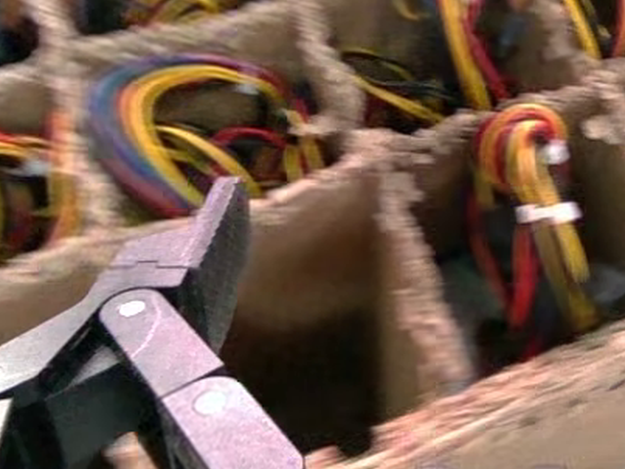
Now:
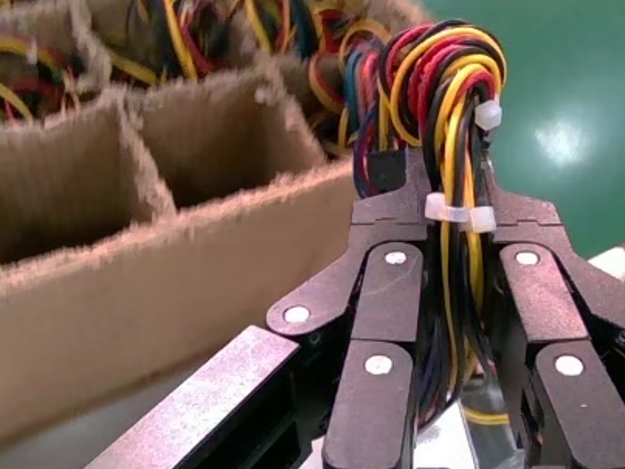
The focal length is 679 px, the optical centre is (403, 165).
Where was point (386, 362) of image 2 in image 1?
on the gripper
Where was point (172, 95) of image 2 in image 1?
[455, 135]
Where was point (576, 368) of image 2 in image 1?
on the gripper
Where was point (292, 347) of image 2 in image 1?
on the gripper
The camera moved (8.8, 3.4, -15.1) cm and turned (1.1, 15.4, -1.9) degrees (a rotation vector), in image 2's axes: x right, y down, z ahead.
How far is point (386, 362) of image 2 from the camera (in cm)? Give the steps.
Same point in image 1: it moves with the camera, so can't triangulate
Depth ≈ 9.0 cm
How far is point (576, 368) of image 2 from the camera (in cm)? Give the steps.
Same point in image 1: it moves with the camera, so can't triangulate
Depth ≈ 8.9 cm
